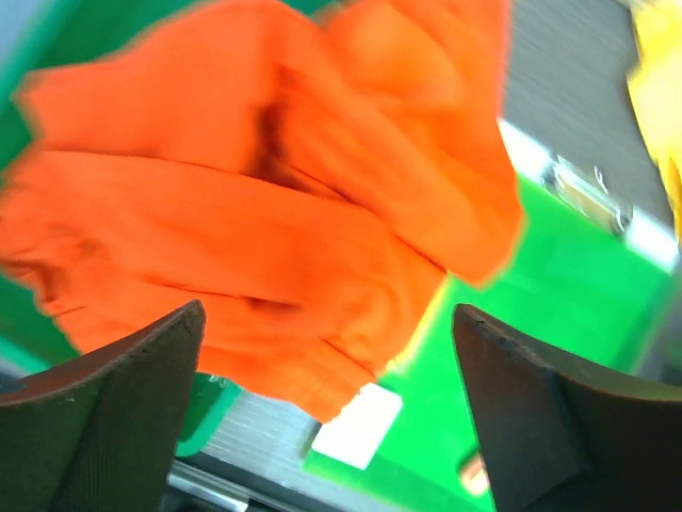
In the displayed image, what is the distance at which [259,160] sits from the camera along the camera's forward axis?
0.241 metres

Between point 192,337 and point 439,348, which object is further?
point 439,348

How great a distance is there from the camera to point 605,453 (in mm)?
68

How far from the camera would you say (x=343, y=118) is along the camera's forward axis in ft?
0.746

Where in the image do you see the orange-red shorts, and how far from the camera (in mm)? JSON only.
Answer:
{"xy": [266, 213], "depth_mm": 234}

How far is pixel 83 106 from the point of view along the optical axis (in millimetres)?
239

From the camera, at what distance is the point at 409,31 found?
252mm

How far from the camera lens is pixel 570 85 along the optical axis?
0.368 metres

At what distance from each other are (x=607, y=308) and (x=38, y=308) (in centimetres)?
48.5

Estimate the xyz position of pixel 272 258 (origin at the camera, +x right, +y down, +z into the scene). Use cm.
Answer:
(-4.0, 0.0, 23.9)

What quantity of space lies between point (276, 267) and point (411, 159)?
9.9cm

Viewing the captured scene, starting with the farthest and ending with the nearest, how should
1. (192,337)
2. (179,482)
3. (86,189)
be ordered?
(179,482) > (86,189) > (192,337)

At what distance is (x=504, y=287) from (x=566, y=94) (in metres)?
0.180

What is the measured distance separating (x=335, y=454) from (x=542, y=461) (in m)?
0.309

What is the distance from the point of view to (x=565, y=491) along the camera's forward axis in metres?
0.080

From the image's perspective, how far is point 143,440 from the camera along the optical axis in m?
0.101

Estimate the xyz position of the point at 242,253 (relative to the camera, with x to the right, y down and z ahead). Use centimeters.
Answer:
(-5.6, -0.3, 23.5)

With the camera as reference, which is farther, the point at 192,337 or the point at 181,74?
the point at 181,74
